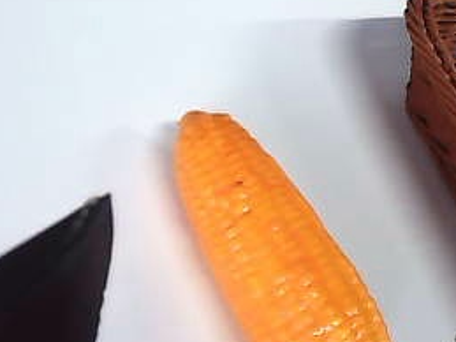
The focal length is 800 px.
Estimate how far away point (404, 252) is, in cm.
40.6
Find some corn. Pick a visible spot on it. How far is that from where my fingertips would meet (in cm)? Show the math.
Where the fingertips would meet: at (319, 251), depth ~ 12.3 cm
Corn: at (312, 323), depth ~ 29.5 cm
Ahead = object depth - fingertip depth = 29.5 - 12.3 = 17.2 cm
Right of the fingertips ~ -0.1 cm
Down from the fingertips ~ 6.8 cm
Distance = sqrt(ahead**2 + right**2 + down**2) = sqrt(17.2**2 + (-0.1)**2 + 6.8**2) = 18.5 cm
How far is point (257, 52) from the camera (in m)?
0.438
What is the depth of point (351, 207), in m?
0.405
